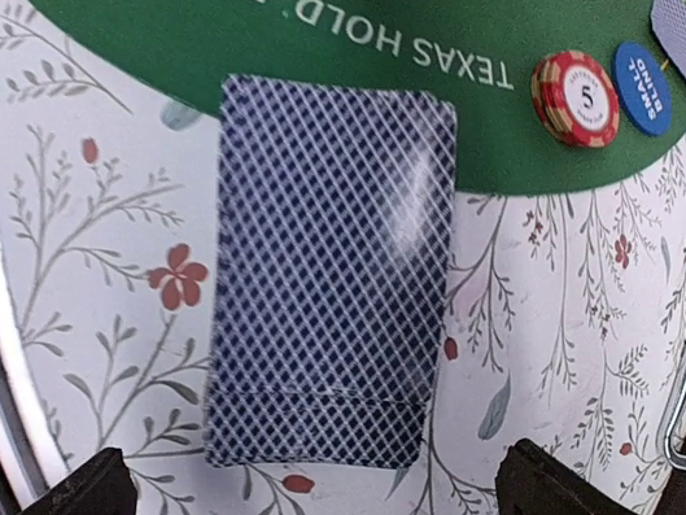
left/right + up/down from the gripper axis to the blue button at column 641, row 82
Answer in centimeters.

To center the blue button at column 641, row 82 on the tool axis, the gripper moves 16.0 centimeters to the right and 9.1 centimeters up.

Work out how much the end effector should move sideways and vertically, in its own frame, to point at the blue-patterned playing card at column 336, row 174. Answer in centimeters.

The alignment correction needed for the blue-patterned playing card at column 336, row 174 in the tool frame is 0.5 centimeters to the right and 5.6 centimeters up.

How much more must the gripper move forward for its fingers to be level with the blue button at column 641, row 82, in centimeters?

The forward distance from the fingertips along the approach axis to the blue button at column 641, row 82 is 12.0 centimeters.

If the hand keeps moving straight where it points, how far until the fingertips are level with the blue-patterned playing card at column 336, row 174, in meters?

The gripper's remaining advance to be level with the blue-patterned playing card at column 336, row 174 is 0.049 meters.

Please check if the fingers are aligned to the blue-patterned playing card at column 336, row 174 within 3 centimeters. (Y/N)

N

